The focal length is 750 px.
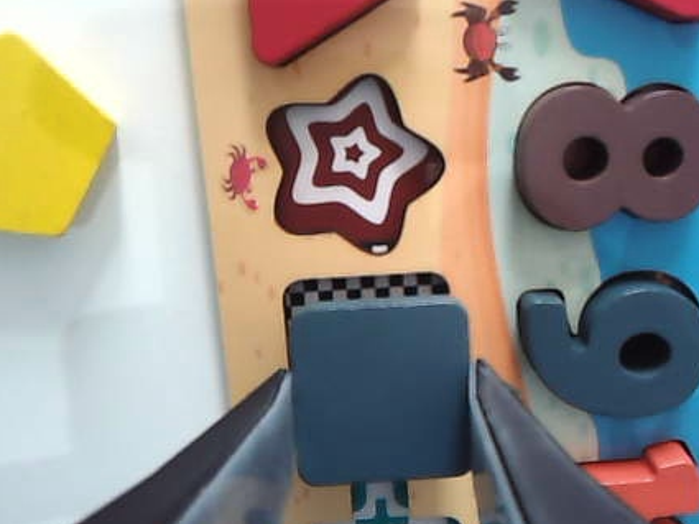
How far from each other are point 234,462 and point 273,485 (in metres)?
0.017

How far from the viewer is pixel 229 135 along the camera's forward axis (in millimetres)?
147

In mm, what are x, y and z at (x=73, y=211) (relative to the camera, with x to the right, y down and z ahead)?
(-49, -9, 140)

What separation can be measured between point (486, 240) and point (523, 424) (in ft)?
0.164

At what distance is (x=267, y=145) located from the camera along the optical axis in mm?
147

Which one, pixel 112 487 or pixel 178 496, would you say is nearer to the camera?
pixel 178 496

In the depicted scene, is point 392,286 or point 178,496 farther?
point 392,286

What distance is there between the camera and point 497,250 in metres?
0.150

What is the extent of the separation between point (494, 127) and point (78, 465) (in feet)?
0.351

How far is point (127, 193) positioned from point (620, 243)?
3.86 inches

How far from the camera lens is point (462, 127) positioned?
145 millimetres

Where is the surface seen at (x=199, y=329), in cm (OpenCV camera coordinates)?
(-3.0, 1.4, 15.6)

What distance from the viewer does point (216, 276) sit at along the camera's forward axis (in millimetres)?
153

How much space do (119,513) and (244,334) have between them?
0.200 feet

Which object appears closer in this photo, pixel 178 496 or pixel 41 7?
pixel 178 496

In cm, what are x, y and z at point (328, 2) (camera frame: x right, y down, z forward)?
(-0.4, -4.6, 13.4)

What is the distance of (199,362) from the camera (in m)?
0.157

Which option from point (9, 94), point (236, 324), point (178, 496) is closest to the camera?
point (178, 496)

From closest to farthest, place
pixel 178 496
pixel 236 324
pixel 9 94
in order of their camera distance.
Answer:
pixel 178 496, pixel 9 94, pixel 236 324

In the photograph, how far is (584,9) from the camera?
0.138 m

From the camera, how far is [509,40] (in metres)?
0.141

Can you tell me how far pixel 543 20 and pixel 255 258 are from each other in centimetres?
7.3

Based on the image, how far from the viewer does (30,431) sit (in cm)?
15.5
